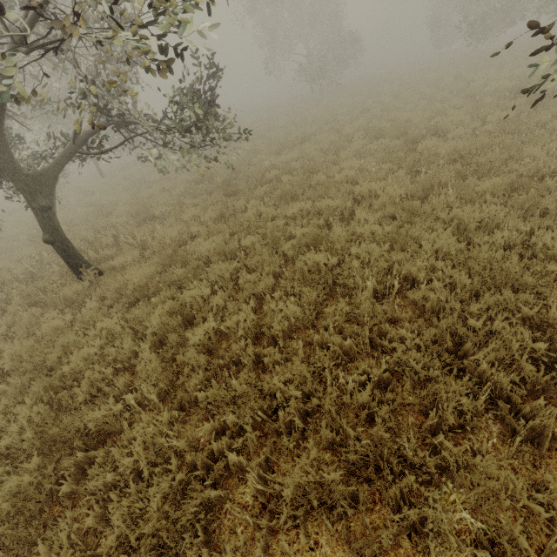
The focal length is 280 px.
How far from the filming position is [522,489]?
7.42 ft

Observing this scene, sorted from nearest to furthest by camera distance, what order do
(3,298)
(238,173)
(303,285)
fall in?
(303,285), (3,298), (238,173)

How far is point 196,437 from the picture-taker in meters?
3.36

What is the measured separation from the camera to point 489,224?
452 centimetres

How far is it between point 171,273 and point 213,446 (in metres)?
4.28

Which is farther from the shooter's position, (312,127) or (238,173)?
(312,127)

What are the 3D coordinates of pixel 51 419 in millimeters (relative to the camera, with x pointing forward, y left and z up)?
(3607, 2937, -1832)

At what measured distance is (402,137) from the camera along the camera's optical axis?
357 inches

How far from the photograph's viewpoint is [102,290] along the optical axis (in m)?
6.12

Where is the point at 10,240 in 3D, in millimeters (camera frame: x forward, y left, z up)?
(13492, 13007, 1834)

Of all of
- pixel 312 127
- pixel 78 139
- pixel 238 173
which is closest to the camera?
pixel 78 139

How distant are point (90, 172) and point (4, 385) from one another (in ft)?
94.7

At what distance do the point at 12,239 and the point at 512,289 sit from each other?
1786cm

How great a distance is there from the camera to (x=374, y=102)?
15977mm

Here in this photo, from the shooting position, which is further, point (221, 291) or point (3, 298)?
point (3, 298)

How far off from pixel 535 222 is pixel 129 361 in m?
6.79

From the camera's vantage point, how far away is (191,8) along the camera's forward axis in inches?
133

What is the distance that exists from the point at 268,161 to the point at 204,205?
14.2ft

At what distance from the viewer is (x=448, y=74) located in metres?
17.3

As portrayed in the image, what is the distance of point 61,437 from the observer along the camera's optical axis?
11.8ft

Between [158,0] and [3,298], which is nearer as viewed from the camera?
[158,0]
